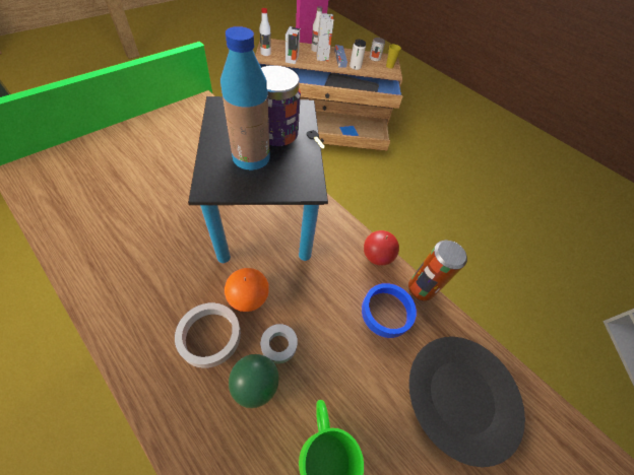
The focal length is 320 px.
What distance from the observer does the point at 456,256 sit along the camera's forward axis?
49.9 cm

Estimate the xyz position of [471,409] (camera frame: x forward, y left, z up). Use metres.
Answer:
(0.499, -0.241, -0.268)

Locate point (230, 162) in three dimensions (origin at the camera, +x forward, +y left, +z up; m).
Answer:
(0.483, 0.131, 0.113)

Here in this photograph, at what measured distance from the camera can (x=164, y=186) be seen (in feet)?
2.266

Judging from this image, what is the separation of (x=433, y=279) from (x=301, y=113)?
0.367m

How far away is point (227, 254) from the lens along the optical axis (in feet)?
1.921

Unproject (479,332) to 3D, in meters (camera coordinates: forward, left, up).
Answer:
(0.575, -0.291, -0.171)

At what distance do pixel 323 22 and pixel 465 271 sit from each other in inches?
61.71

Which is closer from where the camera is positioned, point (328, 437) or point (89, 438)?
point (328, 437)

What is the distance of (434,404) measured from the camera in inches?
19.60

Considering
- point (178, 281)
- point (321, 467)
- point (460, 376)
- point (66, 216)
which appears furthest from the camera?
point (66, 216)

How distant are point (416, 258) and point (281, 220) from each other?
124.4 cm

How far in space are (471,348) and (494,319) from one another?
123.1 centimetres

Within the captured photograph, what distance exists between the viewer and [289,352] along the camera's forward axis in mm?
505

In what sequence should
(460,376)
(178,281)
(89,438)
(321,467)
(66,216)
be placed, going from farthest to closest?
1. (89,438)
2. (66,216)
3. (178,281)
4. (460,376)
5. (321,467)

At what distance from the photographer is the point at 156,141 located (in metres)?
0.764

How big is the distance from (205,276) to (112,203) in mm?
264

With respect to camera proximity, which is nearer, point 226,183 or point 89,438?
point 226,183

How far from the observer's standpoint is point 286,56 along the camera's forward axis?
1846mm

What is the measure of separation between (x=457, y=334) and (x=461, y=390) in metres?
0.093

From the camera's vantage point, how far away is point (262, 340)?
512 mm

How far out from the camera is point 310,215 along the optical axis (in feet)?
1.653

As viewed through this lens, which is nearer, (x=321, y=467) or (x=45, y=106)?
(x=321, y=467)
